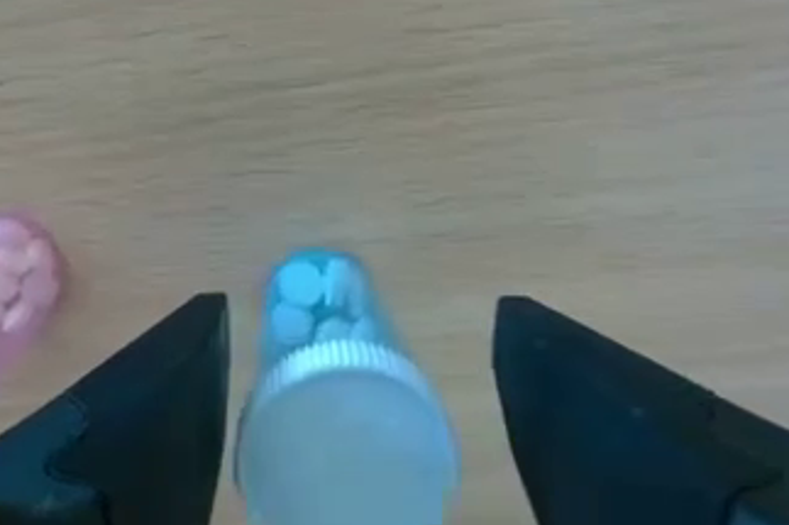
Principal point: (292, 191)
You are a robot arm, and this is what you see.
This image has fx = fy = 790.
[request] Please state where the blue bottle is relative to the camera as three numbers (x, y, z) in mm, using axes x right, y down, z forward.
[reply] [5, 24, 89]
